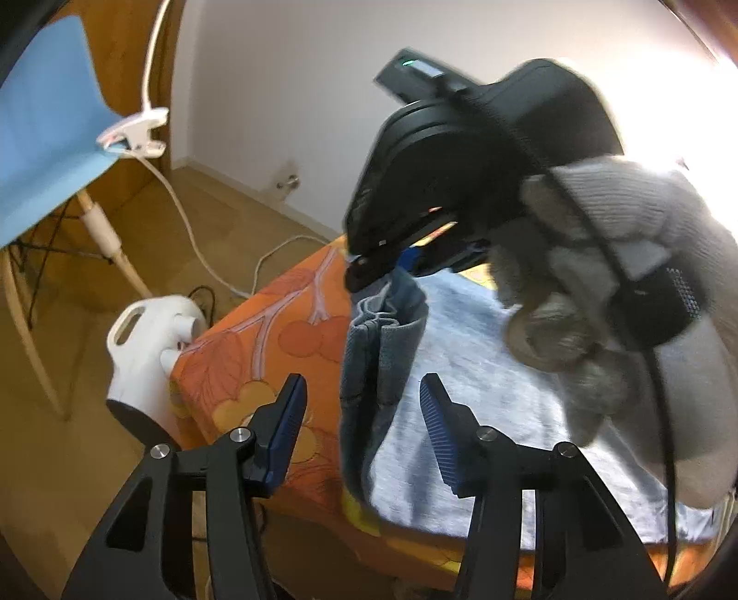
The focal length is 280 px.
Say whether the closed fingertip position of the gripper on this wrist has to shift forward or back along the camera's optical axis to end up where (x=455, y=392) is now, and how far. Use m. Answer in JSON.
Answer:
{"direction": "forward", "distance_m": 0.047}

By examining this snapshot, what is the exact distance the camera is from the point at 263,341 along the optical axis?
0.597 ft

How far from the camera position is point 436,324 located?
0.712 feet

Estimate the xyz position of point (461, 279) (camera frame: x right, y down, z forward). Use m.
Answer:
(0.092, -0.024, 0.256)

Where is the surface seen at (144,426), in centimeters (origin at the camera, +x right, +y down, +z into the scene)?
(-25.8, 14.3, 23.7)

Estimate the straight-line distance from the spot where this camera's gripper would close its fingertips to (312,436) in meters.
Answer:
0.05

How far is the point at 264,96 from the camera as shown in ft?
2.27

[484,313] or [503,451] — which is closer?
[503,451]

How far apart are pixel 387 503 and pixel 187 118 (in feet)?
5.00

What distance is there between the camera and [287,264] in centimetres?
72.1

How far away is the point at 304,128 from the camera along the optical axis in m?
0.70

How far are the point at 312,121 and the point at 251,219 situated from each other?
0.36 metres

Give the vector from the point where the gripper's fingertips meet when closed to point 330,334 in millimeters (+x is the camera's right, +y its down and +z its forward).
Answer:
(-23, -14, 67)

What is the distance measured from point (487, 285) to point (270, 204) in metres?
0.84

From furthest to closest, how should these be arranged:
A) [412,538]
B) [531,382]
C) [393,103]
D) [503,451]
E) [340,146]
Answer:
[340,146] > [393,103] > [531,382] > [412,538] > [503,451]

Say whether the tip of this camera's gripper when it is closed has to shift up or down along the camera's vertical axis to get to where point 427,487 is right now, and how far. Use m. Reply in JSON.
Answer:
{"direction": "down", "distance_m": 0.063}

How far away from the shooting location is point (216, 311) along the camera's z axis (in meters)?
0.57

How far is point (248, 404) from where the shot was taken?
5.90 inches

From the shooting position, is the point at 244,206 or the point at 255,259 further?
the point at 244,206

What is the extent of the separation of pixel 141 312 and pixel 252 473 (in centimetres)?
35.4

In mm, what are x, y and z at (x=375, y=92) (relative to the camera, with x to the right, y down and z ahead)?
(30, -515, 546)

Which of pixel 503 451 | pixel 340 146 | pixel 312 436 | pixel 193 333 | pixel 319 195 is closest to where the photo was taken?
pixel 503 451

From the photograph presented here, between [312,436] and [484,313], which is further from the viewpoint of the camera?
[484,313]

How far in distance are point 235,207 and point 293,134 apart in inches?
12.16

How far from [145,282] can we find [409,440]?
71.0 centimetres

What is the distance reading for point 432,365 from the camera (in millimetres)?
190

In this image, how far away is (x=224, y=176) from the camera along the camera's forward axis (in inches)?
37.27
